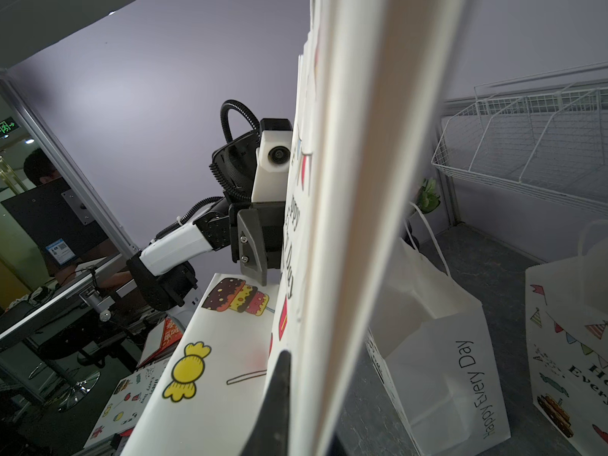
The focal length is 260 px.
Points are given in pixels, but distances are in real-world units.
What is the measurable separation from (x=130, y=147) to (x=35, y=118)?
22.7 cm

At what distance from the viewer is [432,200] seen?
26.10 inches

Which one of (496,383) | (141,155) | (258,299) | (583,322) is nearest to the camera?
(258,299)

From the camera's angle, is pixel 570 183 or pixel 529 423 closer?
pixel 529 423

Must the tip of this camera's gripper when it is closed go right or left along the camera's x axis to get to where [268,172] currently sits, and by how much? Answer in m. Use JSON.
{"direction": "left", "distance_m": 0.028}

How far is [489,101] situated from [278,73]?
1.709 ft

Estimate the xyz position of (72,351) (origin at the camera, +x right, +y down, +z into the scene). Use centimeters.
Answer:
(-123.0, 61.2, 130.3)

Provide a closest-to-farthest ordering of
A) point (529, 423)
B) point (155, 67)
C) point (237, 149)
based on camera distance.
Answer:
point (237, 149), point (529, 423), point (155, 67)

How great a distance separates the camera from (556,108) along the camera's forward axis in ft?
1.570

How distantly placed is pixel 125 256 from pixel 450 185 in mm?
1072

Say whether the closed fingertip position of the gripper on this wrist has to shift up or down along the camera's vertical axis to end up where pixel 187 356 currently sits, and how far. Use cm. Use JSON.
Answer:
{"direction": "down", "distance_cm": 2.5}

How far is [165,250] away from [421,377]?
41.7cm

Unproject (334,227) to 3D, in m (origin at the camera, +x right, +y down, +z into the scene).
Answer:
(0.007, 0.000, 0.063)

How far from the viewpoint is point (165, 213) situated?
77.4 cm

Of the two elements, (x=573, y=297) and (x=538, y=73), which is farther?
(x=538, y=73)

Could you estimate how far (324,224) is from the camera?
0.065 metres

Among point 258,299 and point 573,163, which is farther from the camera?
point 573,163

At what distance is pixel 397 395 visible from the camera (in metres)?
0.356

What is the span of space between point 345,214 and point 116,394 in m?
1.185

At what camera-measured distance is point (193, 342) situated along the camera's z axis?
0.544ft

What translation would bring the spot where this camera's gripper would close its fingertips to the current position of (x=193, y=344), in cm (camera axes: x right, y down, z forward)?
(-6.8, 2.2, 6.9)

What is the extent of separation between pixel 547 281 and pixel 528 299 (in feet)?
0.143

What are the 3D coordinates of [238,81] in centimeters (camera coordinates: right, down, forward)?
(-18.2, -37.9, 68.9)

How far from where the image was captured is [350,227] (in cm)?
6.1

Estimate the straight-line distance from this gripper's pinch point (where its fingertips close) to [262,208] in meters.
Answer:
0.173

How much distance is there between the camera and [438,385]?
1.190ft

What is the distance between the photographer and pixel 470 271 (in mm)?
728
